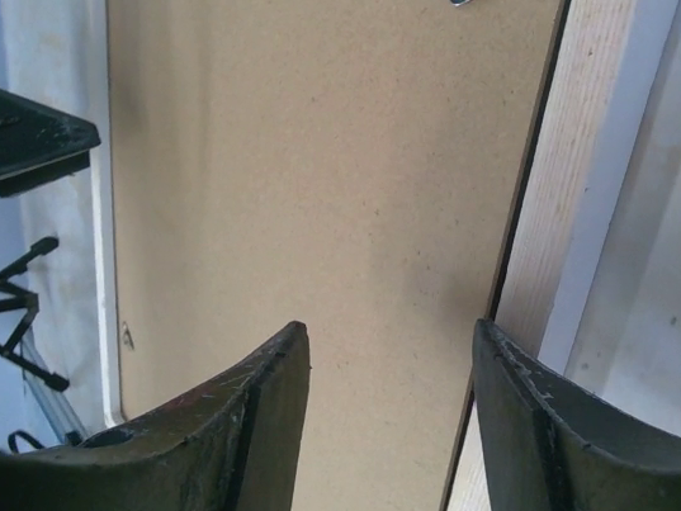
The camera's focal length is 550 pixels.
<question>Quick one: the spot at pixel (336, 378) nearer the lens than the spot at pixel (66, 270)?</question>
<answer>Yes.</answer>
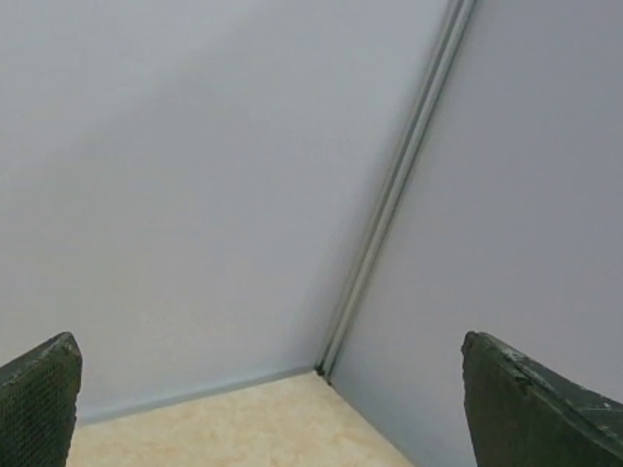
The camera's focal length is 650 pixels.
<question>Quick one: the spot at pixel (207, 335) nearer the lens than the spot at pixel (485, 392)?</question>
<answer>No.</answer>
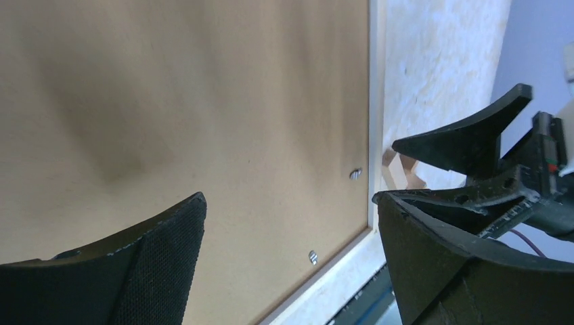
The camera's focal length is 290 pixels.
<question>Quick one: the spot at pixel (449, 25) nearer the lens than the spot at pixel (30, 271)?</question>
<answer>No.</answer>
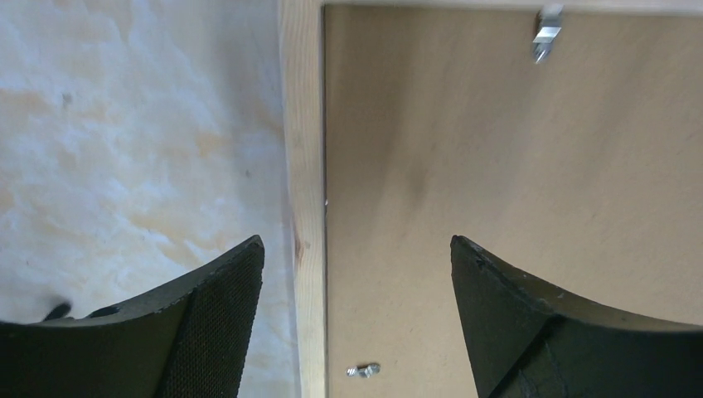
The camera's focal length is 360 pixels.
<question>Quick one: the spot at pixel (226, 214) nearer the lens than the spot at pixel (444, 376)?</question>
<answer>Yes.</answer>
